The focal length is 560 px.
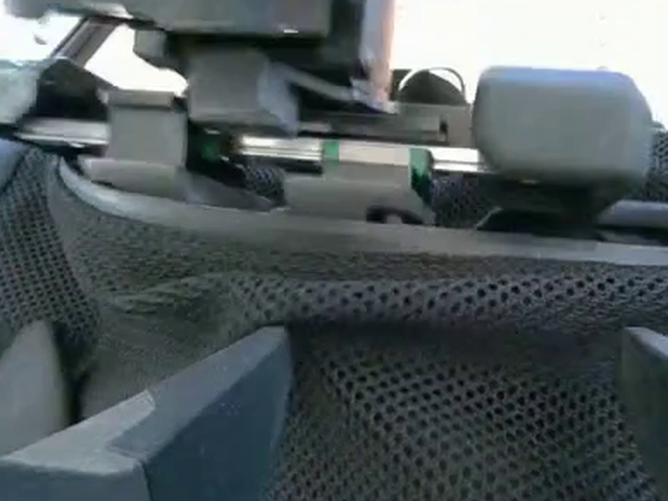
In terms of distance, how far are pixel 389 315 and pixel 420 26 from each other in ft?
1.139

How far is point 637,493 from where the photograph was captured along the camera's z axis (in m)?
0.100

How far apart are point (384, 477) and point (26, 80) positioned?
0.135 meters

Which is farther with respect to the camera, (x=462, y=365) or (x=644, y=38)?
(x=644, y=38)

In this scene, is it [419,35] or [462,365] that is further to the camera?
[419,35]

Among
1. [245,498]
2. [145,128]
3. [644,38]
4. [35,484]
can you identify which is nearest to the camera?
[35,484]

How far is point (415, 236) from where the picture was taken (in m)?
0.124

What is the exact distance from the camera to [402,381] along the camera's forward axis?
11.7 centimetres

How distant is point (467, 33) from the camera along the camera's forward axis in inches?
15.06

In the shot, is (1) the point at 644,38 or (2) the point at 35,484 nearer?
(2) the point at 35,484

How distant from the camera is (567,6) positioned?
36.3cm

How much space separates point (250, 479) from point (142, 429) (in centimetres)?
2.8

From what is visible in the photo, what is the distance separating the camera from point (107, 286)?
153mm

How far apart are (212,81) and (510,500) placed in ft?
0.361

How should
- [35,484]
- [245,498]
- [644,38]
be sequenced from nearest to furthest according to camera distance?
[35,484] < [245,498] < [644,38]

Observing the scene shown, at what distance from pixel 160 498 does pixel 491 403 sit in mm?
72

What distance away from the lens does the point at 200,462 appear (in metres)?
0.073

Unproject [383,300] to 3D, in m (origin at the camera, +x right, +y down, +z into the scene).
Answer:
(0.011, 0.011, 0.117)

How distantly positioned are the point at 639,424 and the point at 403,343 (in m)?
0.048

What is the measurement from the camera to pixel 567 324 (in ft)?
0.366

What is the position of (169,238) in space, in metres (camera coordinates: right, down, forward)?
(-0.039, -0.003, 0.140)

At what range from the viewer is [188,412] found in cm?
7.3

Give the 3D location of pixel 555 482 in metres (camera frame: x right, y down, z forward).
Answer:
(0.044, 0.046, 0.105)
